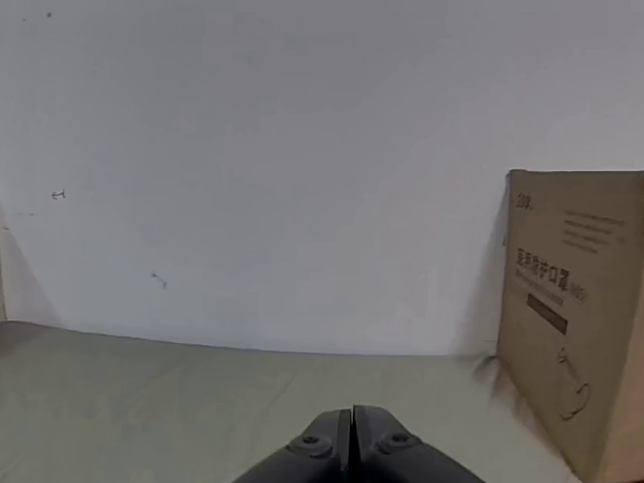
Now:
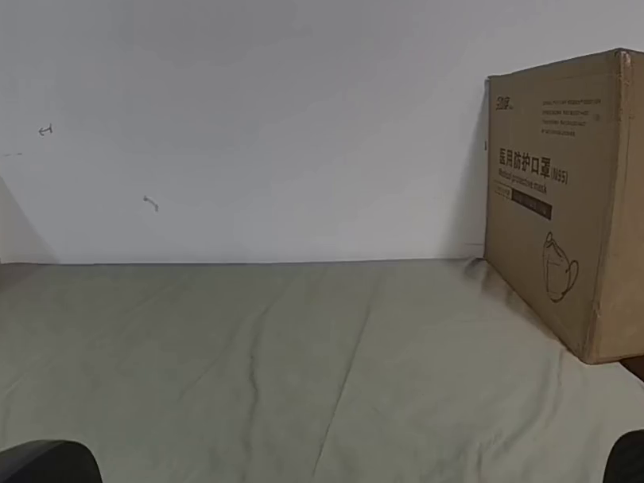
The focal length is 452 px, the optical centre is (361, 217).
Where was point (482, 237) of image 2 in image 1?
[495, 335]
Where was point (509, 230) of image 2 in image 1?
[523, 333]
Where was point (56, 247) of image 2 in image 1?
[64, 310]
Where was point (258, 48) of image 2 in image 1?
[276, 132]
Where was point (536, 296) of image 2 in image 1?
[546, 408]
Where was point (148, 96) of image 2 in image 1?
[163, 171]
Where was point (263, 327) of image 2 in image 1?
[263, 429]
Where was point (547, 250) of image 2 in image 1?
[560, 364]
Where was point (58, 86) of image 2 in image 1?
[74, 151]
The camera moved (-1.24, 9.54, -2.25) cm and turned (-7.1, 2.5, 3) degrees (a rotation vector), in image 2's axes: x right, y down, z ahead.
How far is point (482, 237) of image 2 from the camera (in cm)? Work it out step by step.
Same point in image 1: (495, 335)
Lens distortion: too large to triangulate
Estimated depth ≈ 124.6 cm
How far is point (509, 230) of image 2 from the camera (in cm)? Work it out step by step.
Same point in image 1: (523, 333)
Lens distortion: too large to triangulate
Estimated depth ≈ 104.6 cm
